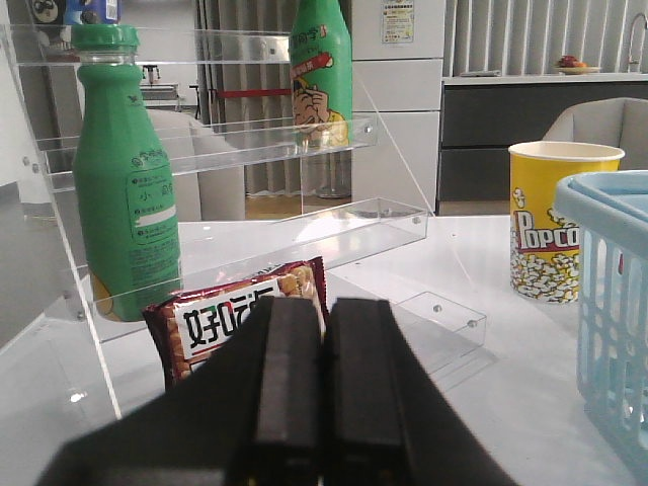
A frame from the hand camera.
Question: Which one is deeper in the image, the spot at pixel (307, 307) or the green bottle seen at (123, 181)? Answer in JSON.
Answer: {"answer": "green bottle seen at (123, 181)"}

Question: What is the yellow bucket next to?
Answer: The yellow bucket is next to a light blue plastic basket.

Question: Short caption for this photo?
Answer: Snacks and drinks on a table

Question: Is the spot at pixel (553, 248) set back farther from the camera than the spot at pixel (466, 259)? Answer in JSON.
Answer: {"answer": false}

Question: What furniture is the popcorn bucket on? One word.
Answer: Table

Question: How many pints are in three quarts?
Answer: There are six pints in three quarts.

